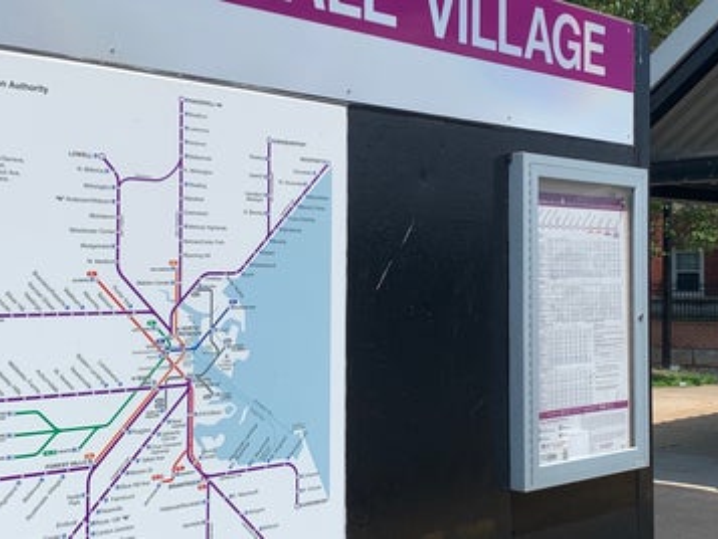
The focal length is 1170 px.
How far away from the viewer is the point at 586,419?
3713 millimetres

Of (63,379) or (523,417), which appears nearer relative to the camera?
(63,379)

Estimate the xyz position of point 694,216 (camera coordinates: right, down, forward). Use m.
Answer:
(5.53, -0.88, 19.06)

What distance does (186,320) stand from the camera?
8.62 feet

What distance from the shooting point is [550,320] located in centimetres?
357

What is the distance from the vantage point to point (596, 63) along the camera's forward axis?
3.85 meters

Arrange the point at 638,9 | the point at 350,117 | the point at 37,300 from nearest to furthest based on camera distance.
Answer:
the point at 37,300 → the point at 350,117 → the point at 638,9

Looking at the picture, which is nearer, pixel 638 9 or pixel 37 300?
pixel 37 300

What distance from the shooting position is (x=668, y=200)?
11186 mm

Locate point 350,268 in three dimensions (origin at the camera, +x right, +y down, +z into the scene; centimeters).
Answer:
(-2, 0, 303)

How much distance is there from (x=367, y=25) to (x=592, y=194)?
1061mm

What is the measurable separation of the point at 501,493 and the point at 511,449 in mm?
148

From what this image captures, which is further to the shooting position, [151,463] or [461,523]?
[461,523]

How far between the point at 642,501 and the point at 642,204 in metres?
1.04

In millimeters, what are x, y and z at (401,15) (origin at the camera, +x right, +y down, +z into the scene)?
(115, -691, 3182)

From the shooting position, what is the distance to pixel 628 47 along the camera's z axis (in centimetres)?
402

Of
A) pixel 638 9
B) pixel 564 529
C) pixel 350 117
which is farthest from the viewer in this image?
pixel 638 9

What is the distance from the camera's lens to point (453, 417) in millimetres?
3313

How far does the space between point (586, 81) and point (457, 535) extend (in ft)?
5.03

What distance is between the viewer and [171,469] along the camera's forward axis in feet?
8.56

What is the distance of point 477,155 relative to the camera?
11.2ft

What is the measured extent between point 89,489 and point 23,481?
151mm

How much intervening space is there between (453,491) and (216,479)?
86cm
